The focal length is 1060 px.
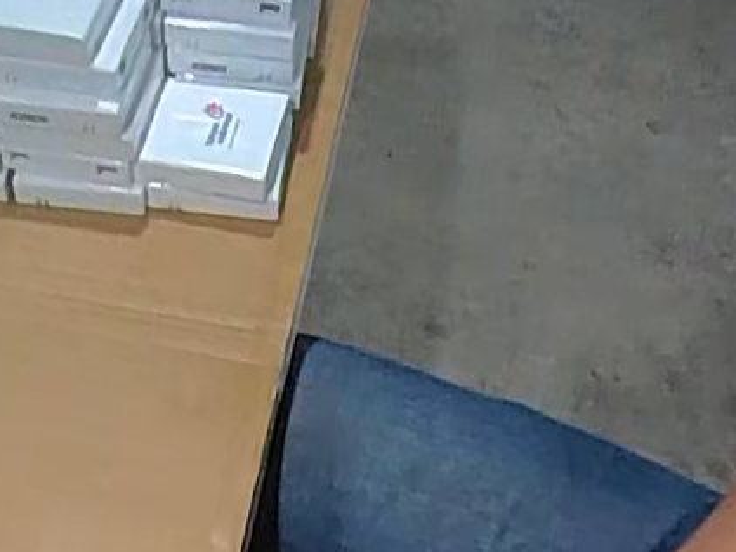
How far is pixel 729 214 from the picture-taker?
6.266 ft

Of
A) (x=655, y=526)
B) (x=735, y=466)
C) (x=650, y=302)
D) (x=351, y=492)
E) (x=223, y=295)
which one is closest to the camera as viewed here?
(x=655, y=526)

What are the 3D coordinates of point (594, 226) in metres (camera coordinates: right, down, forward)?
(0.358, -0.079, 1.763)

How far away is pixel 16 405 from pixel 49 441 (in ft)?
0.100

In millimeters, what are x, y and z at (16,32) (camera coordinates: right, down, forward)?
(-200, -139, 582)

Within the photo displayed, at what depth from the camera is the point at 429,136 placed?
1.777 m

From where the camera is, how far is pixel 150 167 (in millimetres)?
643

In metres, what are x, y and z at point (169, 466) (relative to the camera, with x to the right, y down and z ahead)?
(-0.107, 0.103, 0.562)

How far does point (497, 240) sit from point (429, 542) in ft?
4.329

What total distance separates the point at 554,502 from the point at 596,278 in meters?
1.234

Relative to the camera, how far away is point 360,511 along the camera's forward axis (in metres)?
0.560

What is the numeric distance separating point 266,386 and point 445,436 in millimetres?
104

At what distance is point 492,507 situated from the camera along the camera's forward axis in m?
0.521

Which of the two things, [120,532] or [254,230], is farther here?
[254,230]

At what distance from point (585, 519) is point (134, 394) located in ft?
0.812

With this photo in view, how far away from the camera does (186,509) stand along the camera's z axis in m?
0.547

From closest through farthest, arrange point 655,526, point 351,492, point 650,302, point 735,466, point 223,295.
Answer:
point 655,526 → point 351,492 → point 223,295 → point 735,466 → point 650,302

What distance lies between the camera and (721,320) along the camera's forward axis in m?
1.754

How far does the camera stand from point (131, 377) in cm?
59.1

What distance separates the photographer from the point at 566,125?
1.878 m

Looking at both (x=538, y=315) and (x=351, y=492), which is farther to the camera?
(x=538, y=315)

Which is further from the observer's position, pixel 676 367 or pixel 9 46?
pixel 676 367

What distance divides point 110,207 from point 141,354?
0.384ft
